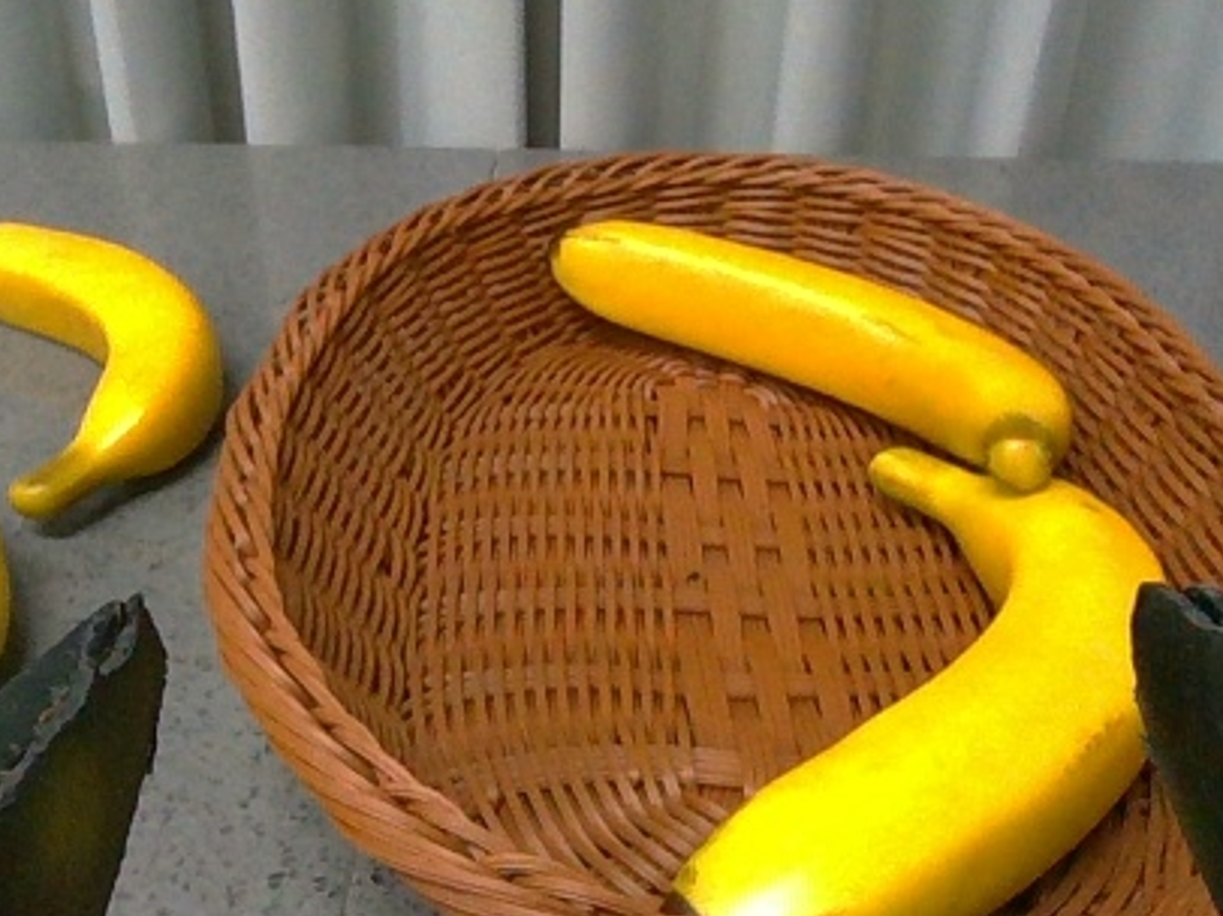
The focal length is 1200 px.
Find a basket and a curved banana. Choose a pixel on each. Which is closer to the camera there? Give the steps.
Basket: at (555, 574), depth ≈ 32.5 cm
Curved banana: at (823, 329), depth ≈ 37.5 cm
Comparison: 32.5 < 37.5
Answer: basket
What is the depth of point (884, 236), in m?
0.412
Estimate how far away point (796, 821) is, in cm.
21.9
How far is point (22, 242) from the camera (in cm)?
45.6
